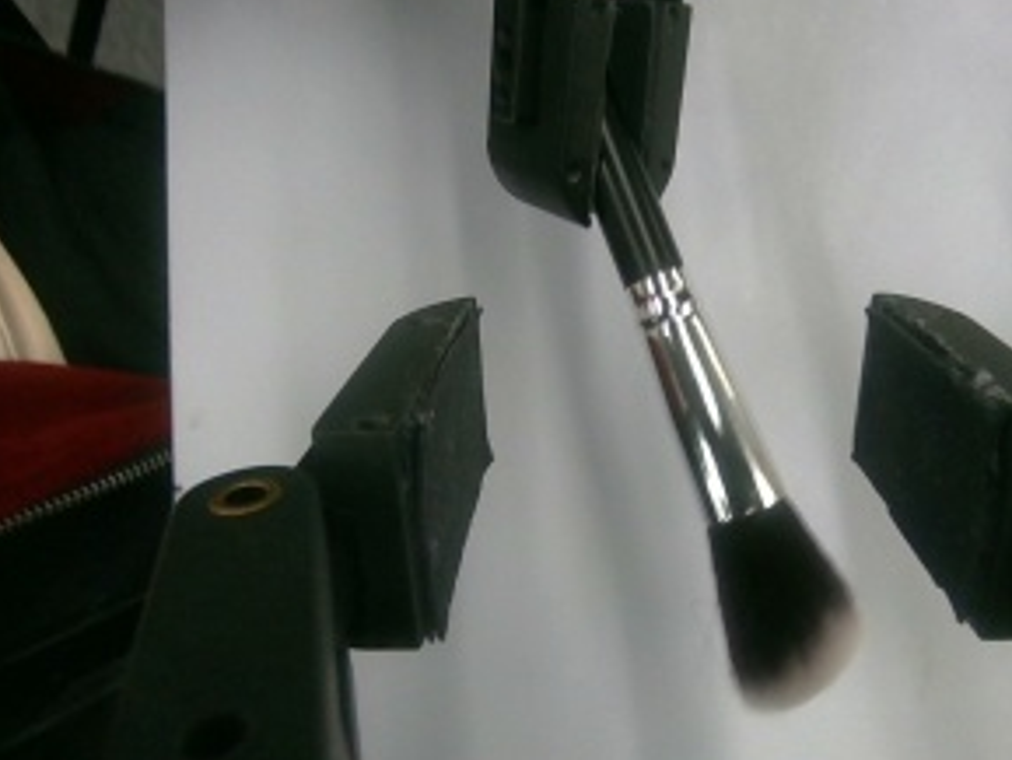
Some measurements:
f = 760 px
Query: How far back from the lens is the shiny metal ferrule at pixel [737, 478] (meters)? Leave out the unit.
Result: 0.13
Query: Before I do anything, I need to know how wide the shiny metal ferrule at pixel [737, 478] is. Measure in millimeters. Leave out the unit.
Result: 11
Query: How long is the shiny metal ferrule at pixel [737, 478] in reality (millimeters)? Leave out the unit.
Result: 45
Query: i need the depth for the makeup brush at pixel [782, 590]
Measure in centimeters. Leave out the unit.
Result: 13
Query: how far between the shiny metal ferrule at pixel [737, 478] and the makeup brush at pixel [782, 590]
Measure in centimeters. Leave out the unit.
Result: 2
